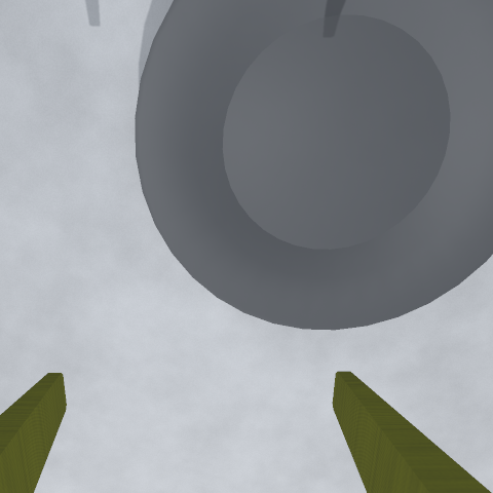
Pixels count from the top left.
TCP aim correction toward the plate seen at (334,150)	right: 79 millimeters / up: 88 millimeters
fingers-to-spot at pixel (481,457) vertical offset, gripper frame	down: 141 millimeters
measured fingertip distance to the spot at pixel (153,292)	110 millimeters
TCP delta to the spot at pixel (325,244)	right: 79 millimeters / up: 31 millimeters / forward: 101 millimeters
